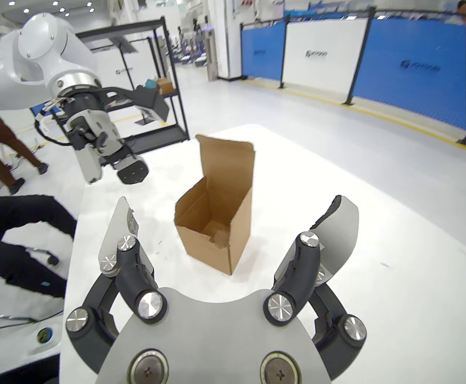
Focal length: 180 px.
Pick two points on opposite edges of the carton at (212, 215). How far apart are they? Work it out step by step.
Physical span ~ 17.9 cm
Edge pixels: (206, 263), (224, 139)
Span in the image = sqrt((224 - 206)**2 + (263 - 139)**2) = 125 px
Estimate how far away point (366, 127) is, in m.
1.787
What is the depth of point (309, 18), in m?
2.204
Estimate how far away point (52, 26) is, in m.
0.223
